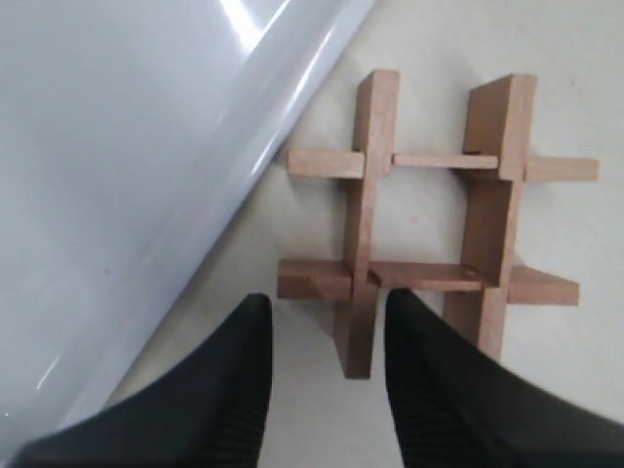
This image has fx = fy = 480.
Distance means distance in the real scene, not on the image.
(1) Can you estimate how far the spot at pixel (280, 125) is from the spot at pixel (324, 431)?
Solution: Approx. 92mm
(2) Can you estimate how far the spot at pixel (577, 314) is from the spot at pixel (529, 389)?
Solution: Approx. 92mm
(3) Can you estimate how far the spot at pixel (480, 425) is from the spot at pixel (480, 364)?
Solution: Approx. 22mm
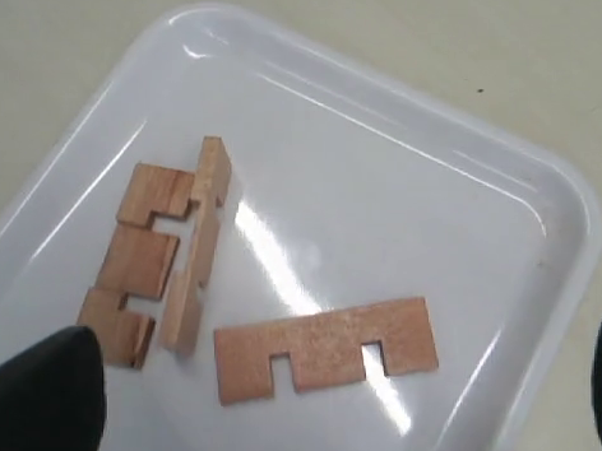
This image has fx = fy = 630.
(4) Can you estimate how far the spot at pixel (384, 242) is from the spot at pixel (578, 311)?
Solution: Approx. 74mm
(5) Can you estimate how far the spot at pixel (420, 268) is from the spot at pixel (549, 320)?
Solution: Approx. 48mm
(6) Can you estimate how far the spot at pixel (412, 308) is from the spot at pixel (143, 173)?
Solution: Approx. 111mm
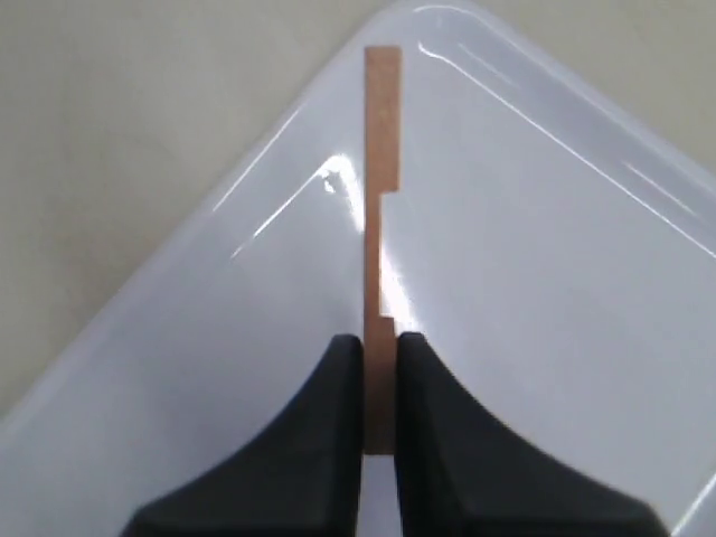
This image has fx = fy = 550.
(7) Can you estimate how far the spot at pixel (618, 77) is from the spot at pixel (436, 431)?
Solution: Approx. 177mm
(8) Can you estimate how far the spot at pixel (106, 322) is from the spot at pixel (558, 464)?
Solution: Approx. 148mm
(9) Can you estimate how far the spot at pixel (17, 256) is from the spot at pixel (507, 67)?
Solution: Approx. 179mm
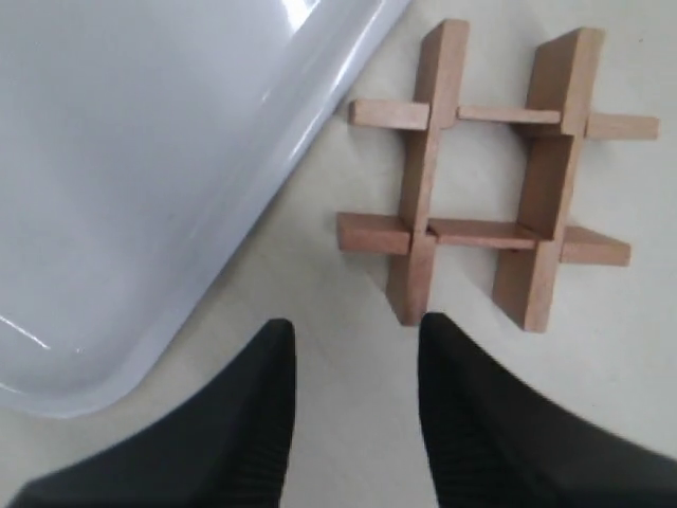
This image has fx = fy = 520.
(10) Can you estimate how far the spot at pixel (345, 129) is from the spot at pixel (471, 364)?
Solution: Approx. 82mm
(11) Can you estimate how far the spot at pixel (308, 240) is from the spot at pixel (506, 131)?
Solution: Approx. 66mm
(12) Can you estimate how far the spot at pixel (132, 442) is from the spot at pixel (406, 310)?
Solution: Approx. 85mm
